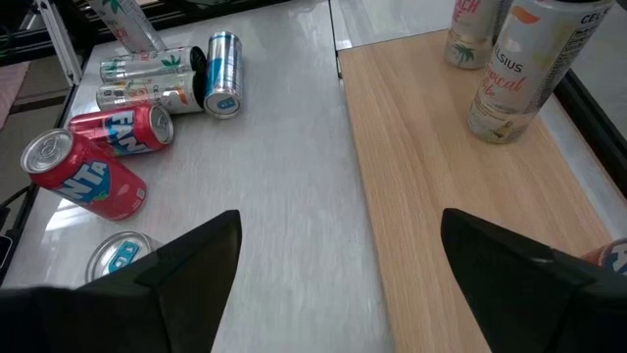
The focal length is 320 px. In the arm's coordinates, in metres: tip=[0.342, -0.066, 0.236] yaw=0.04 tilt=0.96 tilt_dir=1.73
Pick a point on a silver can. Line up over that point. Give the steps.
Silver can: at (129, 244)
Spot straight below the gripper: (366, 333)
Gap right in the image ≈ -0.171 m
Gap up in the image ≈ 0.046 m
Image right, in the arm's axes = (cos(yaw), sin(yaw)) = (cos(0.04), sin(0.04)) = (0.999, 0.040)
Image up, in the arm's axes = (-sin(yaw), cos(yaw)) = (-0.040, 0.999)
Move = gap right × image right + gap up × image up = -0.171 × (0.999, 0.040) + 0.046 × (-0.040, 0.999) = (-0.173, 0.039) m
New position = tip + move = (0.342, -0.066) + (-0.173, 0.039) = (0.169, -0.027) m
Length of the move = √((-0.173)² + 0.039²) = 0.177 m
Lined up to begin with (within 0.02 m)? 0.177 ≥ 0.02, so no
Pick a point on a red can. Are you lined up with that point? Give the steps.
Red can: at (71, 167)
Spot straight below the gripper: (366, 333)
Gap right in the image ≈ -0.277 m
Gap up in the image ≈ 0.138 m
Image right, in the arm's axes = (cos(yaw), sin(yaw)) = (cos(0.04), sin(0.04)) = (0.999, 0.040)
Image up, in the arm's axes = (-sin(yaw), cos(yaw)) = (-0.040, 0.999)
Move = gap right × image right + gap up × image up = -0.277 × (0.999, 0.040) + 0.138 × (-0.040, 0.999) = (-0.282, 0.127) m
New position = tip + move = (0.342, -0.066) + (-0.282, 0.127) = (0.060, 0.061) m
Length of the move = √((-0.282)² + 0.127²) = 0.309 m
Lined up (within 0.02 m)? 0.309 ≥ 0.02, so no
